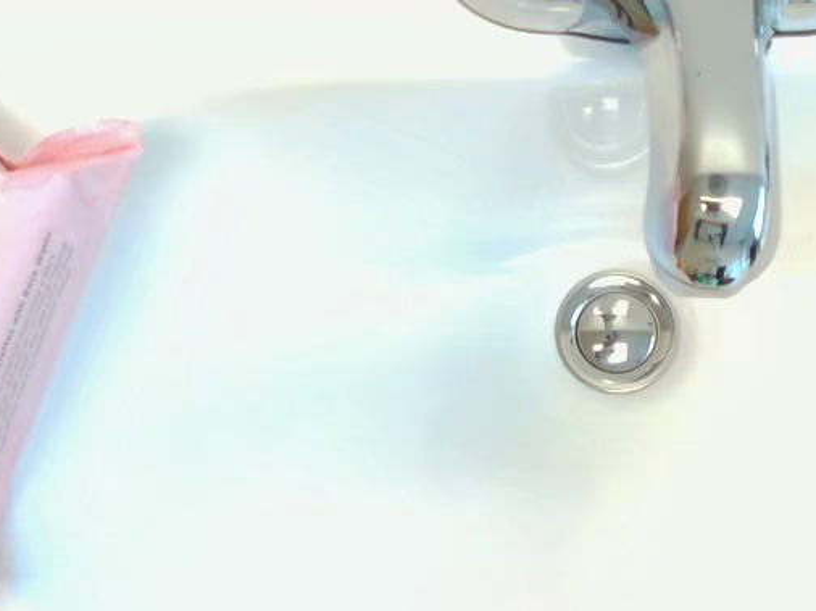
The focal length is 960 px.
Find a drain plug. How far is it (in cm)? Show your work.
Location: (618, 323)
Edge pixels: (557, 332), (676, 332)
Size in the image = 676 - 557 = 119 px
Actual size ≈ 5.1 cm
Depth = focal length * actual size / size in the image = 960 * 5.1 / 119 = 41.1 cm
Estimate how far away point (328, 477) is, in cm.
41.6
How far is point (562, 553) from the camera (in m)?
0.410
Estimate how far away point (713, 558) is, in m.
0.409
